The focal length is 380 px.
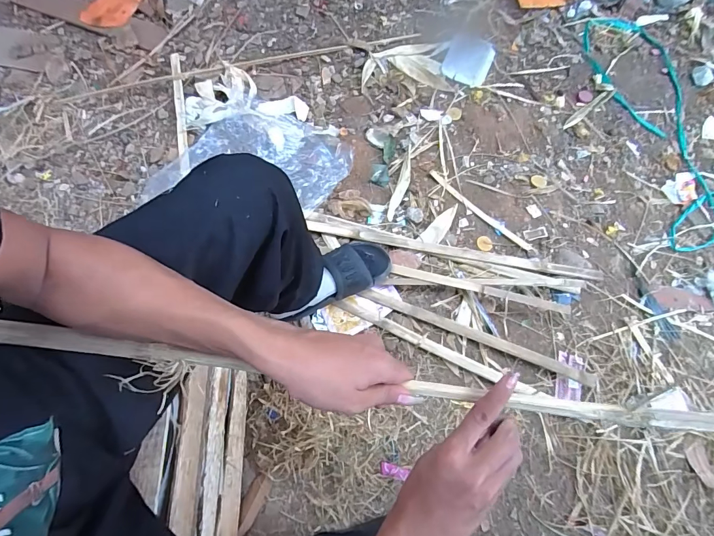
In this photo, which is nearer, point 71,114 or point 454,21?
point 71,114

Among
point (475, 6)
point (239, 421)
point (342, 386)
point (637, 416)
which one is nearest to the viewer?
point (342, 386)

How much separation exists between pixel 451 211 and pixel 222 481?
70.9 centimetres

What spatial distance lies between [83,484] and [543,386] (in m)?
0.765

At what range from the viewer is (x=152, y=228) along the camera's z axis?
1.201ft

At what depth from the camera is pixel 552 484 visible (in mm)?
735

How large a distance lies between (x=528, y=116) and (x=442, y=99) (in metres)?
0.229

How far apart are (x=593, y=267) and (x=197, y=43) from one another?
3.922 ft

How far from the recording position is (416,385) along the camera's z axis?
1.147ft

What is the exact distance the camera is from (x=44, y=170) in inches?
37.08

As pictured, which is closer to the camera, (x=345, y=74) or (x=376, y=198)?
(x=376, y=198)

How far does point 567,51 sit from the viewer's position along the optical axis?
1075 millimetres

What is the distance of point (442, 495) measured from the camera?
322 millimetres

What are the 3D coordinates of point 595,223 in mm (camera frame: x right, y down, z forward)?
(573, -106, 917)

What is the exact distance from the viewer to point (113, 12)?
3.627 feet

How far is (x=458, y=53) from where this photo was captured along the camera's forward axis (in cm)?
106.6

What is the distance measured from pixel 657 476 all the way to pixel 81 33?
1.779 m

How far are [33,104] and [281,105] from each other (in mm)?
657

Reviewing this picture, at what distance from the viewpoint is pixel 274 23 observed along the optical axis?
3.716 feet

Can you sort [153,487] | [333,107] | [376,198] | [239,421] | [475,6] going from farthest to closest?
[475,6], [333,107], [376,198], [239,421], [153,487]

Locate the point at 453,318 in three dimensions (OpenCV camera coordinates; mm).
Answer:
(213, 112, 847)

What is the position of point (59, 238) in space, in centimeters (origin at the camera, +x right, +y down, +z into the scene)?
(-24.0, -2.4, 30.9)
